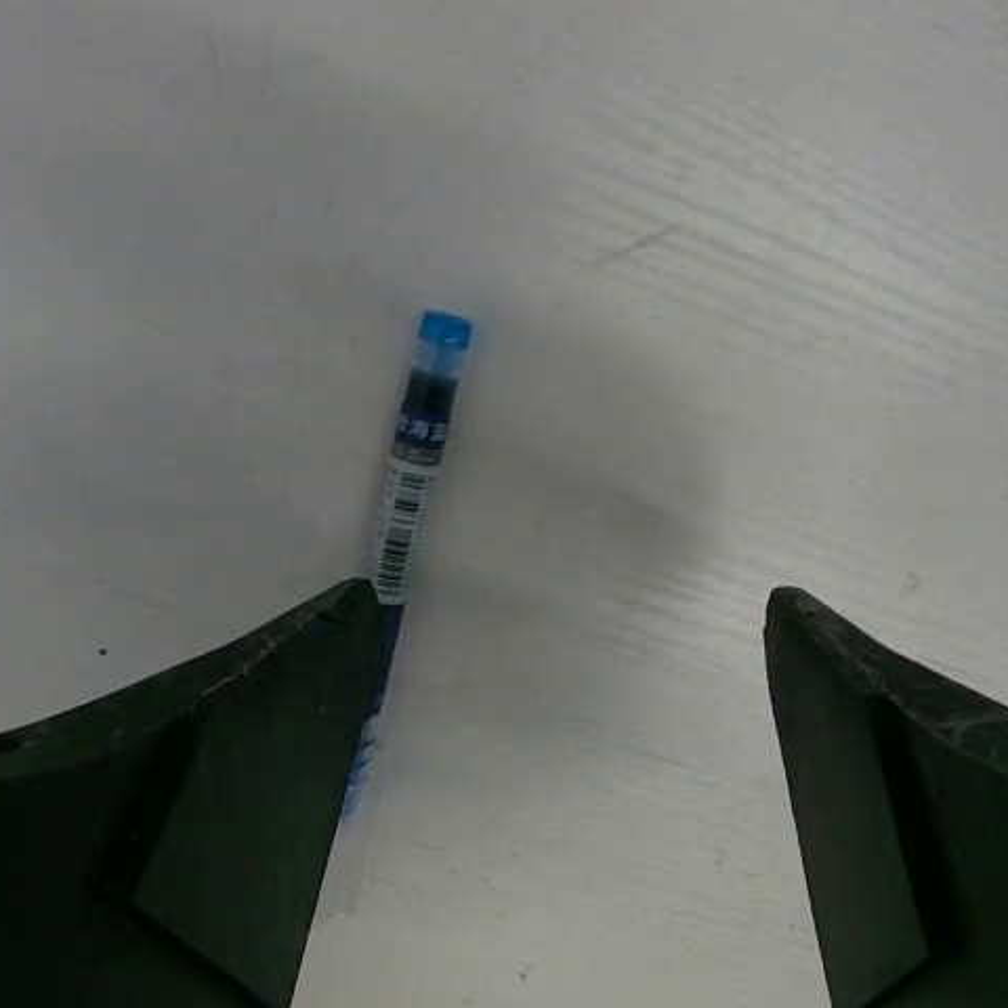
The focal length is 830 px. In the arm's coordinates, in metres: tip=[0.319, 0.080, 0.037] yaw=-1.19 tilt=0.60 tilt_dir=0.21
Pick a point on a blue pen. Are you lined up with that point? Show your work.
Blue pen: pixel (442, 337)
Going straight down, the gripper lands at: (559, 557)
Error right in the image ≈ -0.021 m
Error up in the image ≈ 0.046 m
Image right, in the arm's axes = (cos(yaw), sin(yaw)) = (cos(-1.19), sin(-1.19)) = (0.372, -0.928)
Image up, in the arm's axes = (-sin(yaw), cos(yaw)) = (0.928, 0.372)
Move = error right × image right + error up × image up = -0.021 × (0.372, -0.928) + 0.046 × (0.928, 0.372) = (0.035, 0.037) m
Target = tip + move = (0.319, 0.080) + (0.035, 0.037) = (0.354, 0.117) m
Length of the move = √(0.035² + 0.037²) = 0.051 m
Lined up (within 0.02 m)? 0.051 ≥ 0.02, so no
